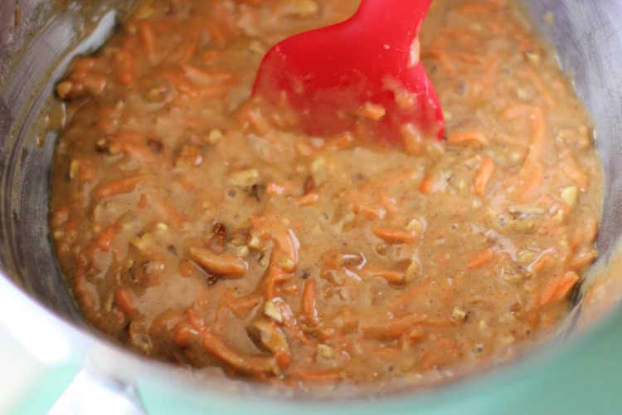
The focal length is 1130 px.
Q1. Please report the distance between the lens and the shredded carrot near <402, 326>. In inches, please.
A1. 14.3 inches

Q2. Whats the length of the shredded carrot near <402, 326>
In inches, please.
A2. 1.1 inches

